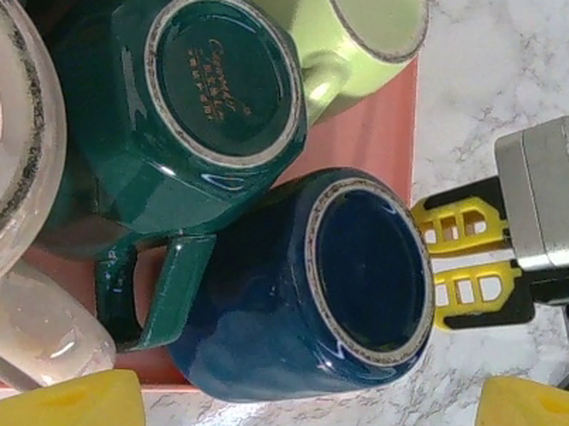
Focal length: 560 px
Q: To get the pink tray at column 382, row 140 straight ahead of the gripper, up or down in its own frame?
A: down
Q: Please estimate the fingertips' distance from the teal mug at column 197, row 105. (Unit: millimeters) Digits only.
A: 80
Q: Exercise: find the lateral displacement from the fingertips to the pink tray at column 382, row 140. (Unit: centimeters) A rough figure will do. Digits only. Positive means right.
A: 4
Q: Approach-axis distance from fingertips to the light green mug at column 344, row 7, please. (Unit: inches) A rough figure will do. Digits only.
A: 5
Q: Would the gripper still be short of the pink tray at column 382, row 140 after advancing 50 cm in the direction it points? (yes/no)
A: No.
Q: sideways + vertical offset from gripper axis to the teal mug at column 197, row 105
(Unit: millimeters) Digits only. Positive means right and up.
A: (-30, 31)
